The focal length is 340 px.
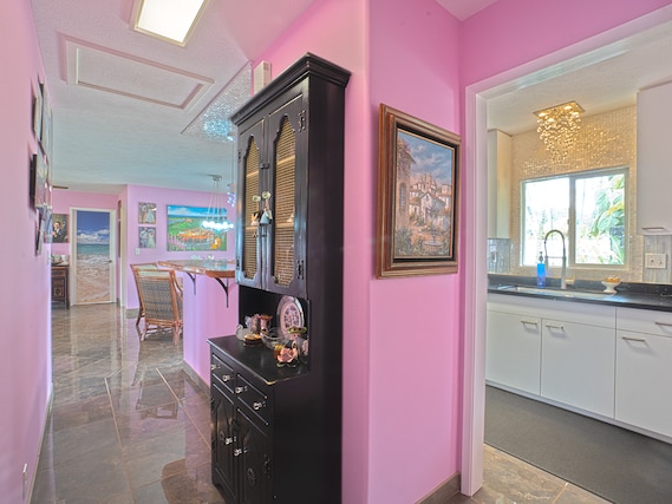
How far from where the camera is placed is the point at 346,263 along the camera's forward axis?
4.96 feet

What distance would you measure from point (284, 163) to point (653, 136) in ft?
9.33

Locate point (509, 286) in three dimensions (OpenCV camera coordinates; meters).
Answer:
(1.78, 0.35, 3.49)

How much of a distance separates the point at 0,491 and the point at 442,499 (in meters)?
1.92

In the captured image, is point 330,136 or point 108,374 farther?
point 108,374

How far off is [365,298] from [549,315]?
219 cm

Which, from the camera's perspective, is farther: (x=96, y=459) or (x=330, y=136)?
(x=96, y=459)

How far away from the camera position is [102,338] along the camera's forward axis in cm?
479

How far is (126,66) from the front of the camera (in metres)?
2.31

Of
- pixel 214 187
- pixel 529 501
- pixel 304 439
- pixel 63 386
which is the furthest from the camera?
pixel 214 187

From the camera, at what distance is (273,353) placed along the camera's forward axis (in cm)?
171

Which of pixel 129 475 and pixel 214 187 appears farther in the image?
pixel 214 187

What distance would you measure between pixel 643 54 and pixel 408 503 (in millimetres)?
3023

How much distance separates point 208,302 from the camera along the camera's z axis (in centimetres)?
308

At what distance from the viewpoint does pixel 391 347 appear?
1.54 metres

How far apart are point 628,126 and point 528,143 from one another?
2.75ft

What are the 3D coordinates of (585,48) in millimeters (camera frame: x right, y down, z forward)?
(1044, -851, 1432)

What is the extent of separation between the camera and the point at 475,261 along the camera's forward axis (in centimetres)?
186

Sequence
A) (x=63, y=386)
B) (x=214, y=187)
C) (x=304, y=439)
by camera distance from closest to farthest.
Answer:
(x=304, y=439)
(x=63, y=386)
(x=214, y=187)

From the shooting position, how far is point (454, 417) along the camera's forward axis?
6.23 feet

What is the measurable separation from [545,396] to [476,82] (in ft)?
8.46

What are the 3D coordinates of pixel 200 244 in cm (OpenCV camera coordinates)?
(-329, -17, 807)

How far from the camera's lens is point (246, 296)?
2116 mm
